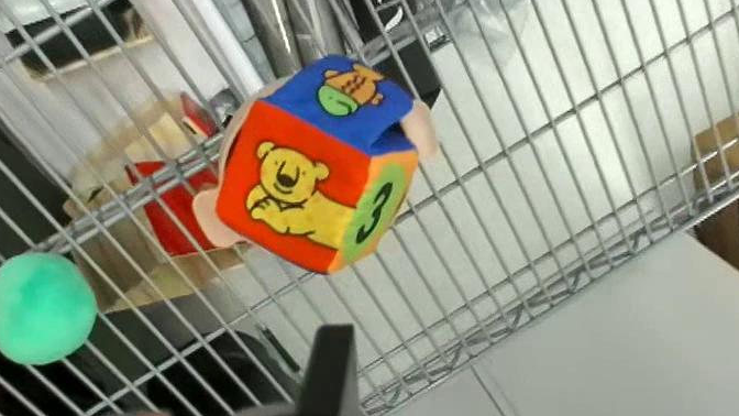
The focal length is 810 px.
Q: Looking at this photo, what's the depth of the cube seen at 315,171? (Unit: m) Just the number.
A: 0.446
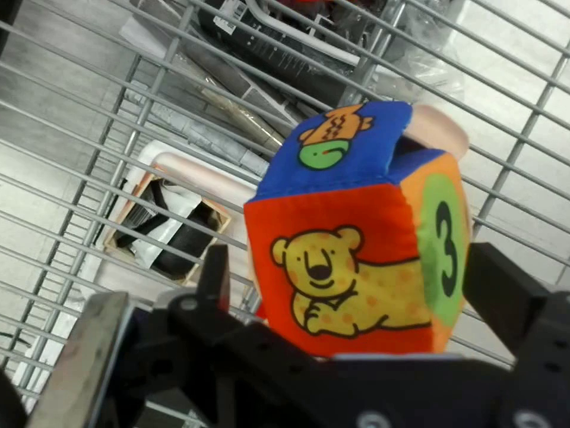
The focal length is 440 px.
Q: Looking at this photo, what's the depth of the cube seen at 345,238? (Unit: m) Just the number.
A: 0.179
